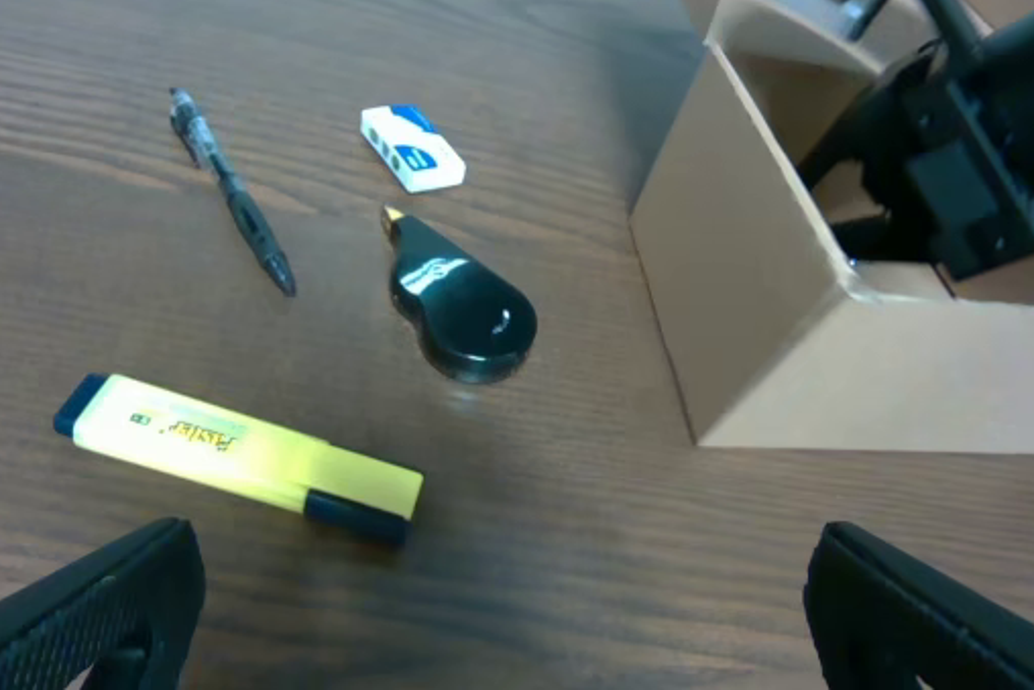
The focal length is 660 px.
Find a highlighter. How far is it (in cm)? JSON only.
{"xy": [139, 424], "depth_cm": 20.6}
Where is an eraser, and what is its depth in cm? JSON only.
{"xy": [420, 157], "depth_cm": 31.5}
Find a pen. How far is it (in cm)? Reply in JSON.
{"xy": [184, 117], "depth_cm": 30.9}
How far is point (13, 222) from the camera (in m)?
0.26
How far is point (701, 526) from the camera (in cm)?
24.4
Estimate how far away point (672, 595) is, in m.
0.23
